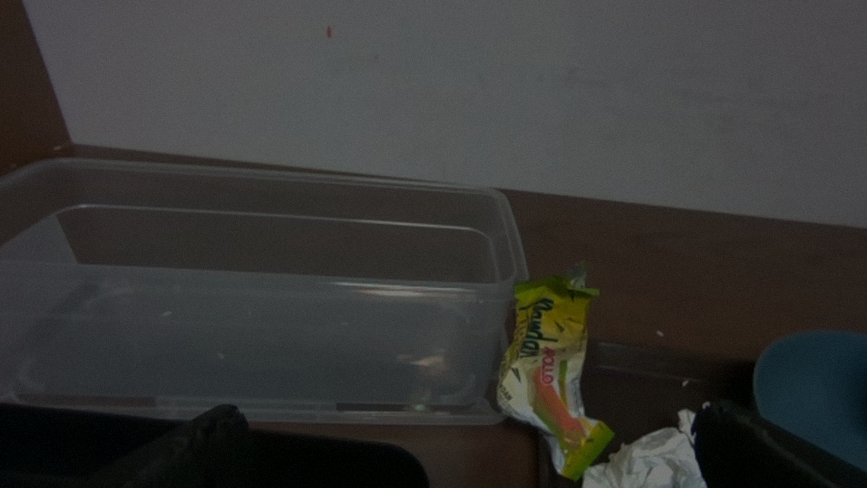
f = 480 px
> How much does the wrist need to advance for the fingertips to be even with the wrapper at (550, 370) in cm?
14.1 centimeters
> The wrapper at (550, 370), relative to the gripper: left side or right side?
right
